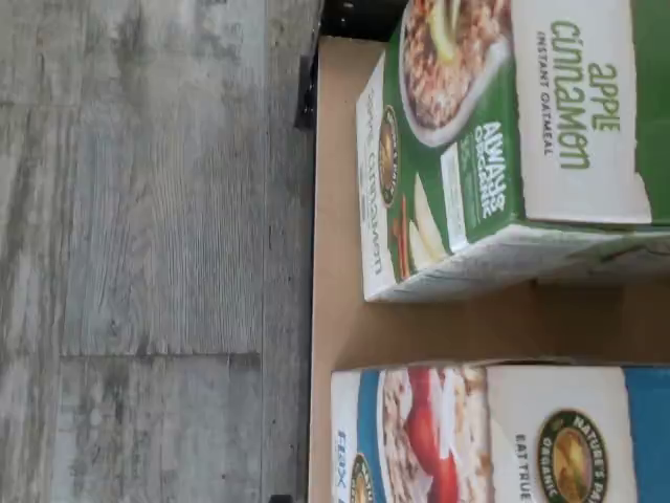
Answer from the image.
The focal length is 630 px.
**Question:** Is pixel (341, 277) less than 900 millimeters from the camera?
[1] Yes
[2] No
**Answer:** [1]

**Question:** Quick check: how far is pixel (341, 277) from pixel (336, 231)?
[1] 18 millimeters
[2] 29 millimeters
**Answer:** [2]

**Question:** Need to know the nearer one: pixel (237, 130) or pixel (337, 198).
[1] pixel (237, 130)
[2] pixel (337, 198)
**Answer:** [2]

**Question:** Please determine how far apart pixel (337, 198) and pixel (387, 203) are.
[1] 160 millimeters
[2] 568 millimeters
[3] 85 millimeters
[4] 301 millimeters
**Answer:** [3]

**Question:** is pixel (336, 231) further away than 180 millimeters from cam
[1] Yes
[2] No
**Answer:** [1]

